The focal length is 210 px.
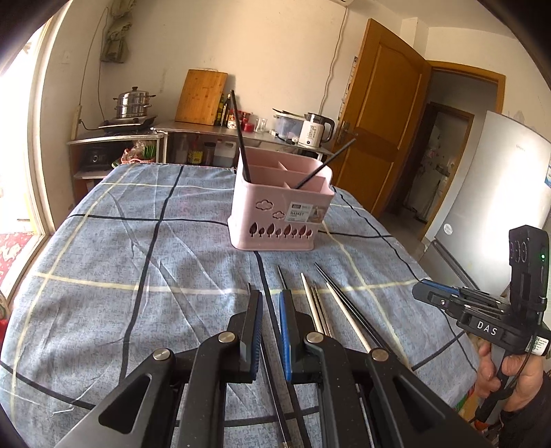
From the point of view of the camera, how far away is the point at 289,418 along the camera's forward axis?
145 mm

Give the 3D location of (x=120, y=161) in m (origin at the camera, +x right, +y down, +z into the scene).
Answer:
(-1.007, -0.527, 1.057)

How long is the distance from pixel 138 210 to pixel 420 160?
364.0 centimetres

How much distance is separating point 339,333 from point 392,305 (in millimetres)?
128

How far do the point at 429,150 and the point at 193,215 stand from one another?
3.775 metres

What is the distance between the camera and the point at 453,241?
2.416 ft

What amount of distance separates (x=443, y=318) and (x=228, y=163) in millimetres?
1582

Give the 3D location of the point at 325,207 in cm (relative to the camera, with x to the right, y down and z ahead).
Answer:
(8.4, -5.3, 33.0)

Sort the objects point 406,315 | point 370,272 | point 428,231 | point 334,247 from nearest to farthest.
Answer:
point 406,315, point 370,272, point 334,247, point 428,231

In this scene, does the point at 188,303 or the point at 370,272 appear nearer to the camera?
the point at 188,303

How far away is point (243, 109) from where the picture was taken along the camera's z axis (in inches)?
55.54

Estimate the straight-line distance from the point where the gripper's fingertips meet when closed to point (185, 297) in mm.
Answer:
147

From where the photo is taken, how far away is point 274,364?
19.2cm

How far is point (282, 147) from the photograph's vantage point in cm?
143.6

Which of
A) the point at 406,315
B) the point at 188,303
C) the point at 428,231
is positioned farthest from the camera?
the point at 428,231

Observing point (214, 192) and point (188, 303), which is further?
point (214, 192)

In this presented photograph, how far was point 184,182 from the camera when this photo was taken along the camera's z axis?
1.557ft

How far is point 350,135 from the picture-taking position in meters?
1.358

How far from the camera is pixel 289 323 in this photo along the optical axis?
0.088 meters

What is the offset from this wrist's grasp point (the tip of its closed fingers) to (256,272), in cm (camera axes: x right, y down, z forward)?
(-2.3, 0.9, 16.4)

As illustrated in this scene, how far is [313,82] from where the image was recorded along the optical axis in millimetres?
1359

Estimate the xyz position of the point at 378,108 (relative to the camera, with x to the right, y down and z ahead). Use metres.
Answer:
(0.810, -1.022, 1.239)

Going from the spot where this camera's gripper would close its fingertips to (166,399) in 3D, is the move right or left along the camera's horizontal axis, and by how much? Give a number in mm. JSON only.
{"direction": "left", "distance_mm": 34}

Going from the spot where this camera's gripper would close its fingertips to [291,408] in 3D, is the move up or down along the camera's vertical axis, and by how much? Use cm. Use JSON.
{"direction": "down", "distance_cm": 12.3}

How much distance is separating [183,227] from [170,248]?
5.4 cm

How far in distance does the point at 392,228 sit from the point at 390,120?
61.41 inches

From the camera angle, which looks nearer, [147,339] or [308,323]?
[308,323]
